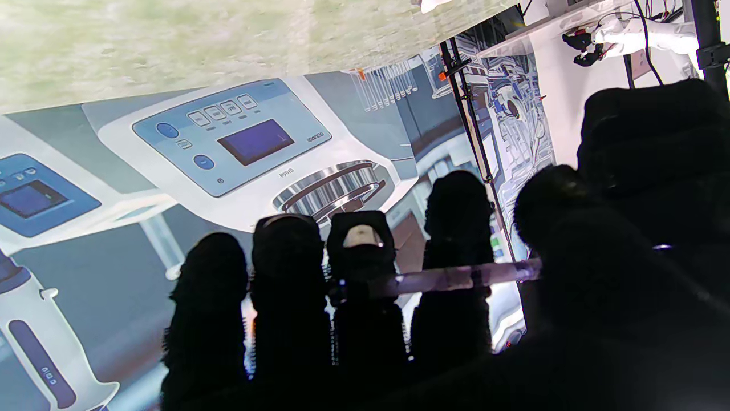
From the viewpoint of this photo, the point at column 44, row 333 is 37 cm away.
The depth of the point at column 19, row 201 exceeds that of the point at column 712, row 217 by 27 cm.
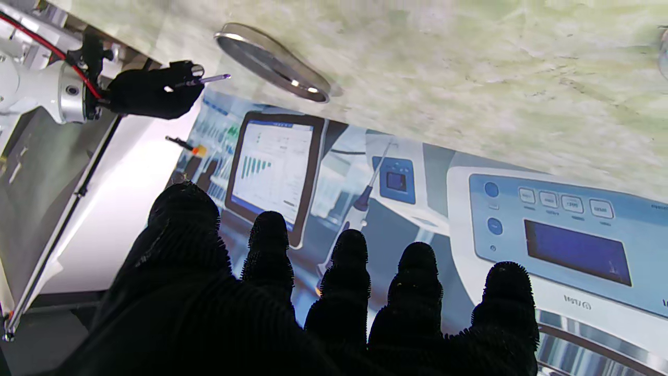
From the viewpoint of this photo, the point at column 389, row 30 is 25 cm away.
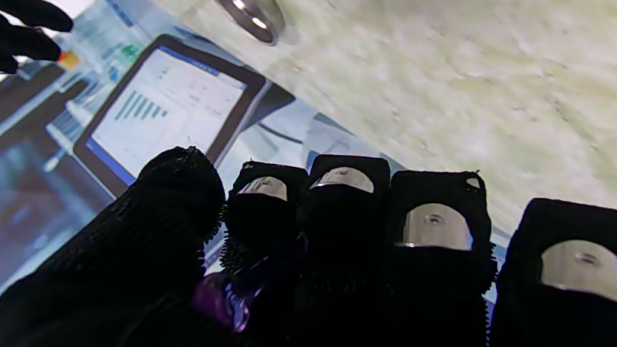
From the viewpoint of this photo, the point at column 286, row 28 is 46 cm away.
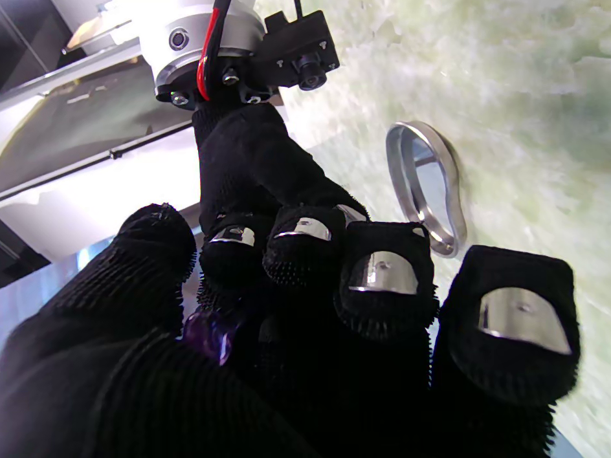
From the viewpoint of this photo, the point at column 65, row 328 is 6 cm away.
